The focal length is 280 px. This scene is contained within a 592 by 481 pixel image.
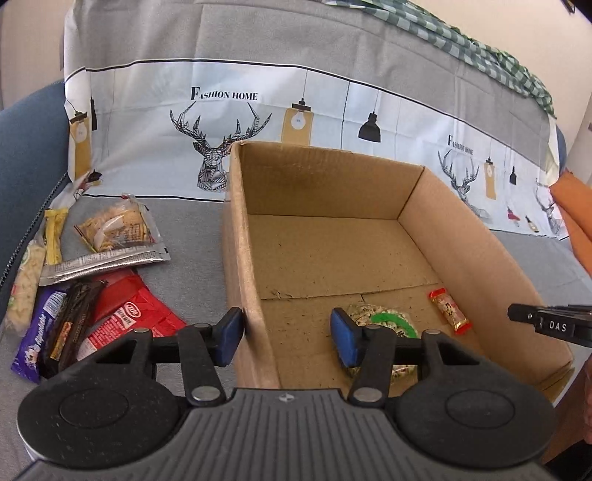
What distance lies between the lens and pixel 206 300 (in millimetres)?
282

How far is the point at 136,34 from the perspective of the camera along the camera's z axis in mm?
333

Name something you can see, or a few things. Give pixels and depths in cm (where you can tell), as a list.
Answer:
- silver pouch (107, 259): 26.0 cm
- dark bar (72, 318): 19.6 cm
- cardboard box (241, 237)
- purple bar (35, 339)
- yellow stick (54, 233): 25.3 cm

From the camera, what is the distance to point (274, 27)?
0.402 metres

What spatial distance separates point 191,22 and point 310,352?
55.9 centimetres

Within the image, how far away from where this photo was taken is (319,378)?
20.6cm

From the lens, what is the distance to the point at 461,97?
550 millimetres

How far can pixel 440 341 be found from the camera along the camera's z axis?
0.084 meters

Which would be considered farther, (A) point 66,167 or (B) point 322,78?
(B) point 322,78

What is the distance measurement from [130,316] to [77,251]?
13.7 cm

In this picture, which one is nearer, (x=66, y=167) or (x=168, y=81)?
(x=66, y=167)

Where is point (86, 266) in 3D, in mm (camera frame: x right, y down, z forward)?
(-222, 21, 243)

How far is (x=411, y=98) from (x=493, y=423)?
0.667 m

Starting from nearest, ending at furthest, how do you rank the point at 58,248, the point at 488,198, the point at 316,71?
the point at 58,248 → the point at 316,71 → the point at 488,198

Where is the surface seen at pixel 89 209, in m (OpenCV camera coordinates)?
(-0.297, -0.058, 0.332)

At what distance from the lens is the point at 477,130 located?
1.962ft

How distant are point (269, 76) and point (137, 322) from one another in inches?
18.28

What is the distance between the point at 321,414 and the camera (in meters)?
0.054
